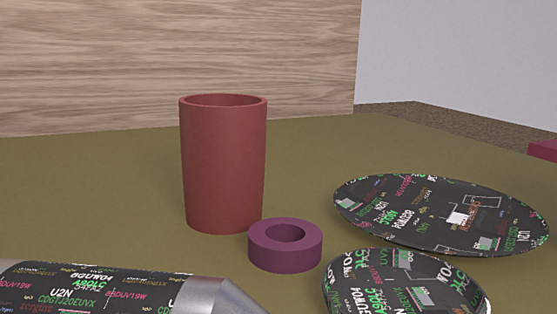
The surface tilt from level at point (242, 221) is 87°.
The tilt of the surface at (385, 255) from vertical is 12°.
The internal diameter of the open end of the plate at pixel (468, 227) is 19 cm.
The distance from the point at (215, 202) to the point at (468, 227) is 23 cm.
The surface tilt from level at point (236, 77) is 90°.
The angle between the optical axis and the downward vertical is 73°.
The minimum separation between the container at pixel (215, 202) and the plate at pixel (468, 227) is 7 cm.
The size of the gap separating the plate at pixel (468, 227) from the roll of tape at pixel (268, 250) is 4 cm.
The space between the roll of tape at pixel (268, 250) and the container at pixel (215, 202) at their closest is 2 cm.
